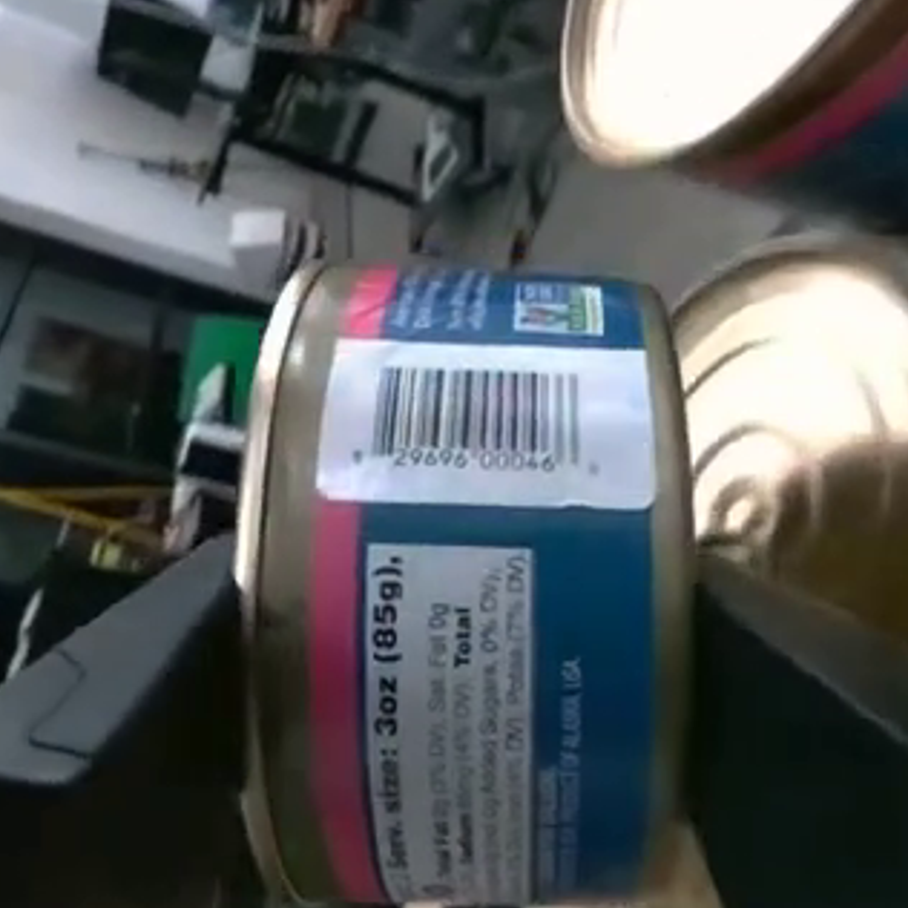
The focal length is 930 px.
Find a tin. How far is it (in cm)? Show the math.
Location: (469, 550)
Edges: (245, 586), (688, 586)
Apparent span = 688 − 245 = 443 px
True span ≈ 3.9 cm
Distance from the camera = focal length × true span / apparent span = 930 × 3.9 / 443 = 8.2 cm
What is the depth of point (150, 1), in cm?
301.4
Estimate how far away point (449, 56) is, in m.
3.202
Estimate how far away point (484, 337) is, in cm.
9.2
